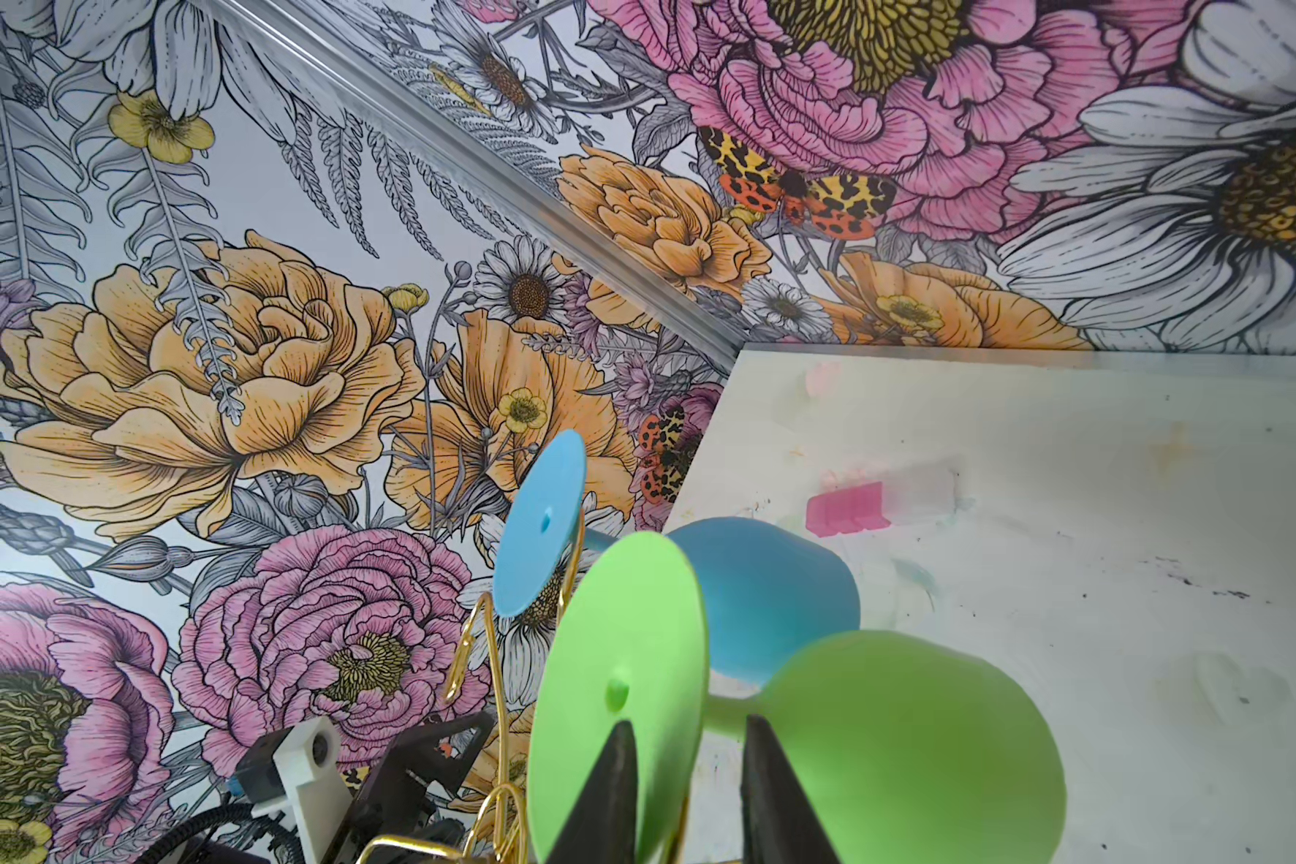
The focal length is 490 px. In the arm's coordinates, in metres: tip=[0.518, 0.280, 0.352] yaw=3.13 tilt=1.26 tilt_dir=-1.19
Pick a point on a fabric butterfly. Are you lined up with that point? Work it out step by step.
Fabric butterfly: at (845, 199)
Where the gripper would land, going straight down: (691, 739)
Gap right in the picture ≈ 0.003 m
Gap up in the picture ≈ 0.358 m
Picture right, in the arm's axes = (cos(yaw), sin(yaw)) = (cos(3.13), sin(3.13)) = (-1.000, 0.012)
Picture up, in the arm's axes = (-sin(yaw), cos(yaw)) = (-0.012, -1.000)
Move = gap right * picture right + gap up * picture up = 0.003 * (-1.000, 0.012) + 0.358 * (-0.012, -1.000) = (-0.007, -0.358) m
Goal = tip + move = (0.518, 0.280) + (-0.007, -0.358) = (0.511, -0.078) m
Distance to move = sqrt((-0.007)^2 + (-0.358)^2) = 0.358 m
Lined up (within 0.02 m)? 0.358 >= 0.02, so no
